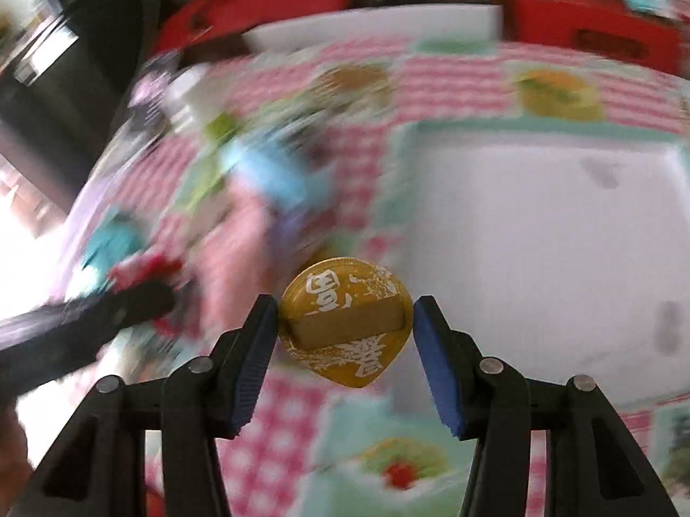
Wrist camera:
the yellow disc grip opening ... 0.05 m
